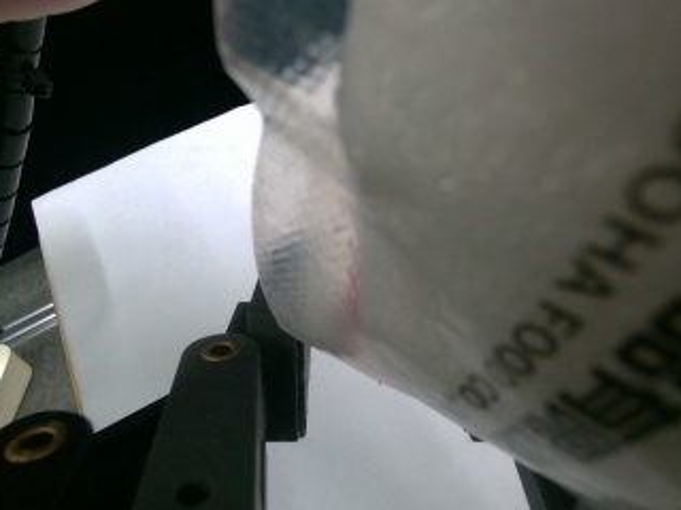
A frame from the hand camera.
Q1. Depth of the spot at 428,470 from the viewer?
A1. 0.194 m

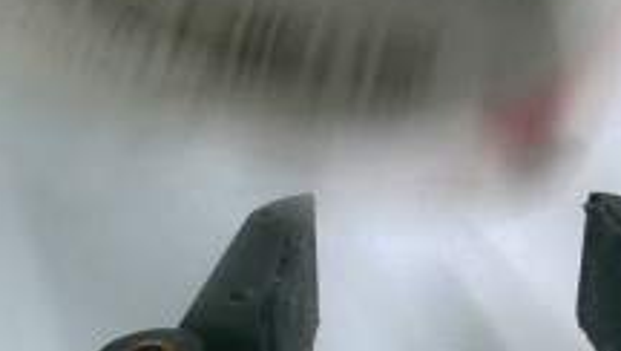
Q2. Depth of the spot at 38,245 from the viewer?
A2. 0.207 m

